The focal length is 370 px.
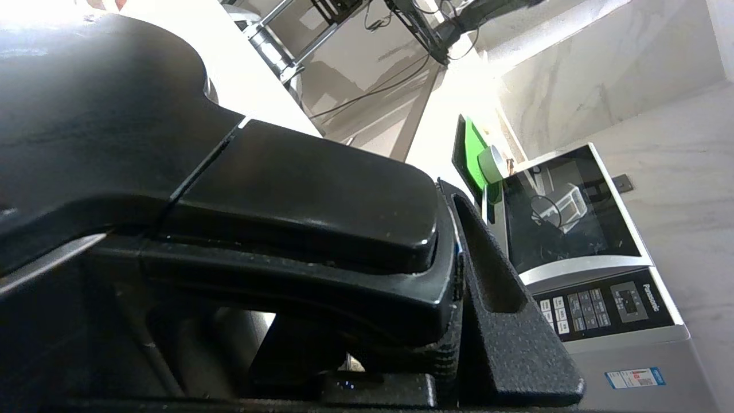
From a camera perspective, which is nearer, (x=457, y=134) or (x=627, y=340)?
(x=627, y=340)

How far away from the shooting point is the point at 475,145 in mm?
1037

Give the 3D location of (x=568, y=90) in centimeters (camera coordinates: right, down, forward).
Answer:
(70.4, -41.7, 131.0)

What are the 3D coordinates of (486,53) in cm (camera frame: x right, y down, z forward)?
(51.6, -68.6, 163.9)

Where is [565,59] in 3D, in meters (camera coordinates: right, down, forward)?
(0.666, -0.507, 1.259)

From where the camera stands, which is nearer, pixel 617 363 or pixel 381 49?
pixel 617 363

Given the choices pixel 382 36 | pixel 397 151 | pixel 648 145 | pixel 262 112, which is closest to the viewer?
pixel 262 112

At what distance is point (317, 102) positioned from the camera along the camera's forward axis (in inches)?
63.96

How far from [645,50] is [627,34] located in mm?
81

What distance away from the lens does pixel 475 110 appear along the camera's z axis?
1228mm

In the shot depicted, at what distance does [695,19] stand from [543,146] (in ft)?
1.825

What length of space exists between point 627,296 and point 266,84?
0.566 meters

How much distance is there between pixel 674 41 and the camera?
1.149m

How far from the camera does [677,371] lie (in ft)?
1.601

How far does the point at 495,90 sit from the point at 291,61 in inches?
29.54

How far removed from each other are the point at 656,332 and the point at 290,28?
4.564 ft

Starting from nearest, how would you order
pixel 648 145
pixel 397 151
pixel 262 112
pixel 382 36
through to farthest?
pixel 262 112, pixel 397 151, pixel 648 145, pixel 382 36

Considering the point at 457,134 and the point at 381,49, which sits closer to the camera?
the point at 457,134

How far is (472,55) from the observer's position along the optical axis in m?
1.512

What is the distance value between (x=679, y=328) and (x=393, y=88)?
1163mm

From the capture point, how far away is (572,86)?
4.266 ft

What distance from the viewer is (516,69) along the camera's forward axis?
51.82 inches

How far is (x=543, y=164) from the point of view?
2.782 feet
